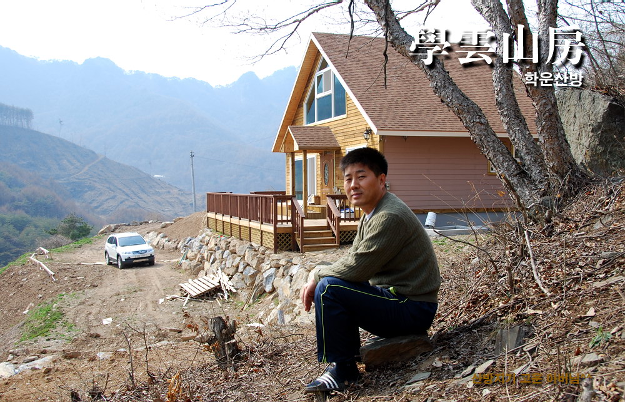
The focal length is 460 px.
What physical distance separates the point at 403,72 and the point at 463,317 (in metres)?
15.0

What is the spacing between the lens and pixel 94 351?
929 centimetres

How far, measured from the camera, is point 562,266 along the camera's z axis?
363 cm

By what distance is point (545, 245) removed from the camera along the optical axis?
4148 mm

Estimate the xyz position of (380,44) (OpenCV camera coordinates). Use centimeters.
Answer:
(284, -654, 1944)

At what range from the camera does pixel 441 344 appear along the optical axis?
3574mm

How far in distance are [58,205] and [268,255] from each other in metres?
76.0

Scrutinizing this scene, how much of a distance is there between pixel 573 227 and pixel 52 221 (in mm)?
64733

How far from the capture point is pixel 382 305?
10.5 ft

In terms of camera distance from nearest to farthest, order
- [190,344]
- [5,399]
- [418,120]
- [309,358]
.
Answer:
1. [309,358]
2. [5,399]
3. [190,344]
4. [418,120]

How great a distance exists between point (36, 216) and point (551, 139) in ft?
251

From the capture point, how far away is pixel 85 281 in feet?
56.9

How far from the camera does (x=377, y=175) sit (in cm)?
343

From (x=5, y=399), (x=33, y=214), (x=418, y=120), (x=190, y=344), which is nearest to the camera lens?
(x=5, y=399)

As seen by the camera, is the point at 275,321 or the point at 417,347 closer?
the point at 417,347

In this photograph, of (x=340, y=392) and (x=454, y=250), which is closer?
(x=340, y=392)

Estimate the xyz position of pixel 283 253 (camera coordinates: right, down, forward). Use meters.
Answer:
(-0.83, 1.51, 13.27)

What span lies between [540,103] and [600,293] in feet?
9.58

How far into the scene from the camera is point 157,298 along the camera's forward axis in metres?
14.8

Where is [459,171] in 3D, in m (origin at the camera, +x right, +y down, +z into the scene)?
(4.98, -1.00, 15.66)

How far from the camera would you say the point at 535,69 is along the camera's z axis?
5.59 meters

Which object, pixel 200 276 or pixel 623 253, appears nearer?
pixel 623 253

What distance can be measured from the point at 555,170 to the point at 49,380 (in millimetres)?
6969
